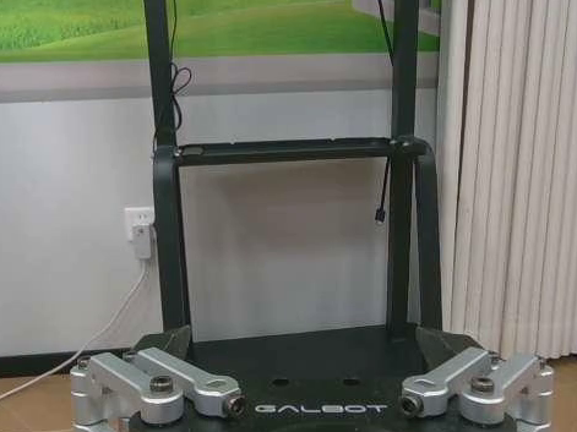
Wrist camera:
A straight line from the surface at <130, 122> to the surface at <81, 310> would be 48.5 centimeters long.
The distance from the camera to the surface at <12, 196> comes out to 109.7 centimeters.
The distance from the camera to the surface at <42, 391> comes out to 113.8 centimeters.
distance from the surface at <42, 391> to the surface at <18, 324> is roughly 17.4 centimeters
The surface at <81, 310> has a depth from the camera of 118.2 centimeters.
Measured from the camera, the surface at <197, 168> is 113.2 centimeters away.
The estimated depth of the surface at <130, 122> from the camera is 109.0 centimeters.
